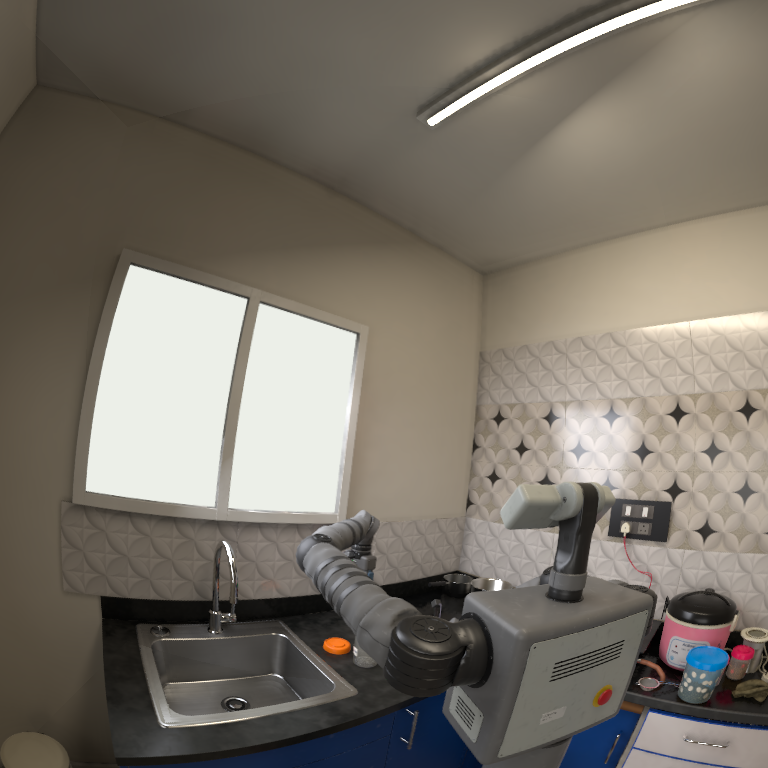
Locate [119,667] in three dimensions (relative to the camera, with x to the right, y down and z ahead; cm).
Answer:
(-68.7, 73.7, 61.7)

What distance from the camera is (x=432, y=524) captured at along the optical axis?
5.676 ft

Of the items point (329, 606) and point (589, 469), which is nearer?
point (329, 606)

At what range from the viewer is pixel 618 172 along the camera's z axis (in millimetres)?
1086

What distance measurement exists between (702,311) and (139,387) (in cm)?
206.1

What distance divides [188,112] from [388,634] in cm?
163.5

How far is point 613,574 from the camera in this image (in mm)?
1220

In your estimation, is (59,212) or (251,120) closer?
(59,212)

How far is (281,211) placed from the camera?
134.6 cm

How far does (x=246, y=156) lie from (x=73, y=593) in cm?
168.0

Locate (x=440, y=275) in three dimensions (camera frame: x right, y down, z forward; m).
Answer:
(0.292, -0.562, 1.897)

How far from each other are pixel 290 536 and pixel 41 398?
3.179 feet

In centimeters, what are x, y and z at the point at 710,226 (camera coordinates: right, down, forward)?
(141.1, -68.1, 110.9)

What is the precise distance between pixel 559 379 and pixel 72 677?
2.32 m

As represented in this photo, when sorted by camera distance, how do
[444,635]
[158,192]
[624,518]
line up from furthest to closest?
[624,518] → [158,192] → [444,635]

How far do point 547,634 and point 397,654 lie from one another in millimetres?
210

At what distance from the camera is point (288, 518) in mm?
1249

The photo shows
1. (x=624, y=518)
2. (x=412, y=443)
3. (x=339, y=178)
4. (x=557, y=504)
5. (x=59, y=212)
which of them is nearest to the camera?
(x=557, y=504)

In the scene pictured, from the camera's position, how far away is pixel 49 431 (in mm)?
805

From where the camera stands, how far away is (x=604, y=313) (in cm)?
151.0

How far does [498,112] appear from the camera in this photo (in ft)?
3.19

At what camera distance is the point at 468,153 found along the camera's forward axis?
3.912ft

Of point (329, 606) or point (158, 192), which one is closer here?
point (158, 192)
